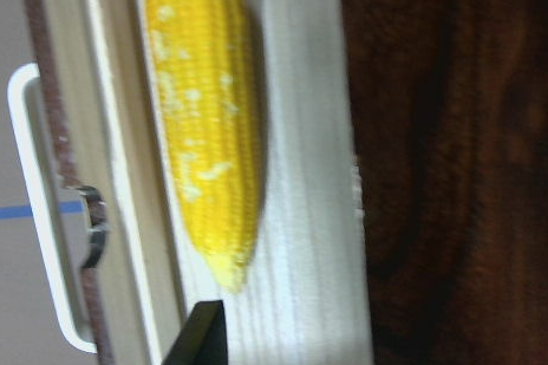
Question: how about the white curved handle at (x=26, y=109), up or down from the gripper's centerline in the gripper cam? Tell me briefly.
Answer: Up, in the camera frame.

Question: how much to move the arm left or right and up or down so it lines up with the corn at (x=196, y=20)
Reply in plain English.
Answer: Needs 8.1 cm to the left and 9.0 cm up to point at the corn at (x=196, y=20).

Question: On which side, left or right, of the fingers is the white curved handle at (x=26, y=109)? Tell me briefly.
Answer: left

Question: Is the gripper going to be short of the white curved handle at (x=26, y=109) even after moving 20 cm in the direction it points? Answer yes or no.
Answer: No.

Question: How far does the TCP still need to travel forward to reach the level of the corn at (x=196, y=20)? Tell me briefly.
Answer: Something like 10.0 cm.

